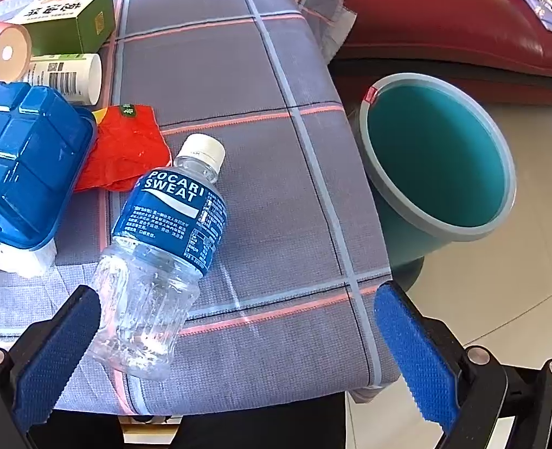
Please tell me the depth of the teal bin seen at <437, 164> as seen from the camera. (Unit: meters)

About 0.502m

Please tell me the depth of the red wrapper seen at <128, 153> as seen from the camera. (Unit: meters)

About 0.234m

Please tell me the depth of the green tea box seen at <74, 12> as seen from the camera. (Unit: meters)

About 0.224m

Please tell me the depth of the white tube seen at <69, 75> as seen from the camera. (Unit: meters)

About 0.225m

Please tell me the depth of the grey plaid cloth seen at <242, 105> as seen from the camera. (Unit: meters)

About 0.284m

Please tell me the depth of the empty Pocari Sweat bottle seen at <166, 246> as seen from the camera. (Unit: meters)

About 0.174m

